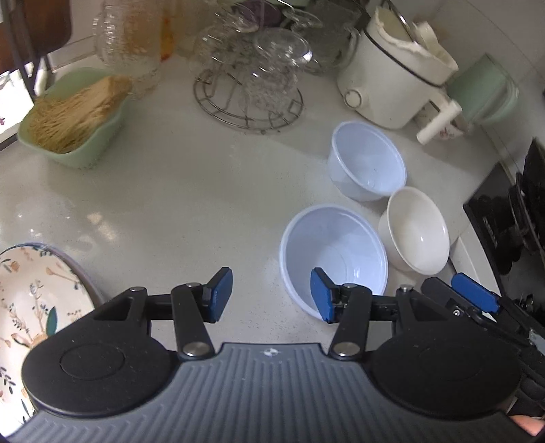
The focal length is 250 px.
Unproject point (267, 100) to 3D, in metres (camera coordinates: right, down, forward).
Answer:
(-0.005, -0.133, 0.278)

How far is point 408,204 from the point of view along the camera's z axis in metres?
0.32

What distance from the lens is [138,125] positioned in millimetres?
290

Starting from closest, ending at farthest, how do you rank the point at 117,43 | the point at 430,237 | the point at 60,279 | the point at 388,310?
the point at 388,310, the point at 60,279, the point at 117,43, the point at 430,237

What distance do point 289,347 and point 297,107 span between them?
0.38 meters

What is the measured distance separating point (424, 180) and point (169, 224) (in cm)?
41.7

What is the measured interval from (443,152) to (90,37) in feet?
2.52

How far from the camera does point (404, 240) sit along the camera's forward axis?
1.079 feet

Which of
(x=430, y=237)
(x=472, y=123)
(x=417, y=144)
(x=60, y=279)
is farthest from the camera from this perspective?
(x=472, y=123)

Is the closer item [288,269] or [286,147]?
[288,269]

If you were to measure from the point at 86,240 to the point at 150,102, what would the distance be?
0.21m

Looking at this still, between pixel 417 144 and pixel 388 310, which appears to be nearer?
pixel 388 310

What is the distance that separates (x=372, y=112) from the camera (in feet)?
1.30

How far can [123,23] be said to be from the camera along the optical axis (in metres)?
0.22

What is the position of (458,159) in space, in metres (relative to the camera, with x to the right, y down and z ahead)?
(0.447, -0.131, 0.483)

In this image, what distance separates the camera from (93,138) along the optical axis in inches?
7.96

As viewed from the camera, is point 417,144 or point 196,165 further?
point 417,144

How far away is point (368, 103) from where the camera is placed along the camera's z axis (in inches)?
15.16

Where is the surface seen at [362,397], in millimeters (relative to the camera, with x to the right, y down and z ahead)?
(20, 39, 42)

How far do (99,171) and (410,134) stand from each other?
0.54 meters

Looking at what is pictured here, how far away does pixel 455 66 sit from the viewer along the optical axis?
29.8cm

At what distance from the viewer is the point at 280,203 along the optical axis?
299 millimetres

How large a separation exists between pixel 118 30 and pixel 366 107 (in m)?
0.41
